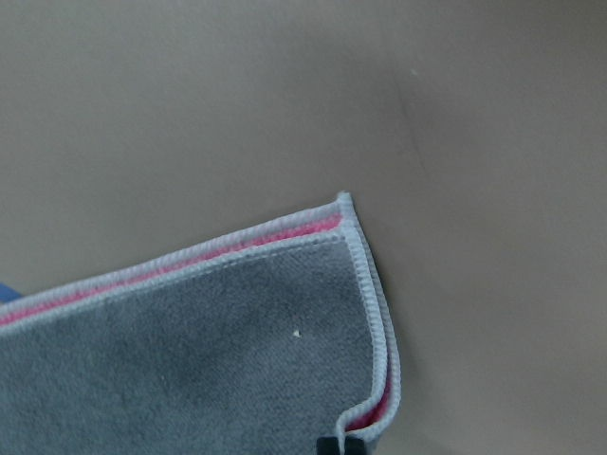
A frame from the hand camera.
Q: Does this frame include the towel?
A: yes
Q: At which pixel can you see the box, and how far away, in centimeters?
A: not in frame
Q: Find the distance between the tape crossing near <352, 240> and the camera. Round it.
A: not in the image
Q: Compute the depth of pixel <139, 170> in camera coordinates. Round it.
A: approx. 20 centimeters
